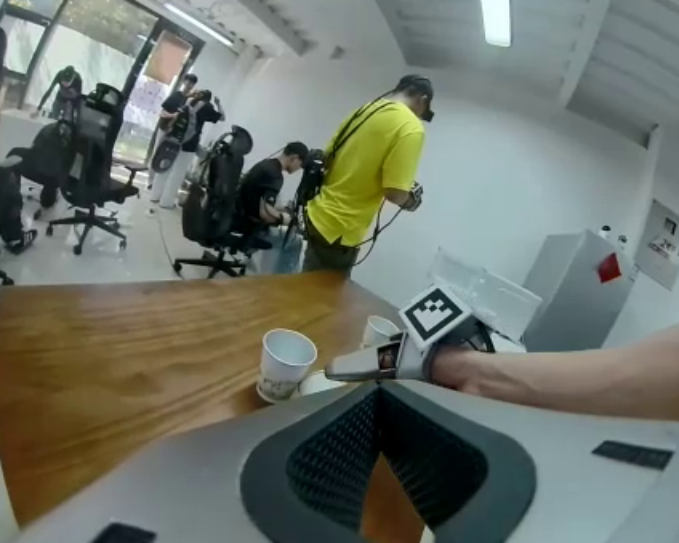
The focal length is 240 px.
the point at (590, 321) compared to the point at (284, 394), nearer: point at (284, 394)
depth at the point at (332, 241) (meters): 1.027
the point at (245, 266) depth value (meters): 2.078
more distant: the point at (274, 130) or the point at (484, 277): point at (274, 130)
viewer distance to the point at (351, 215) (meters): 0.994
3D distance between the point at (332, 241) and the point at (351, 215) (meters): 0.137
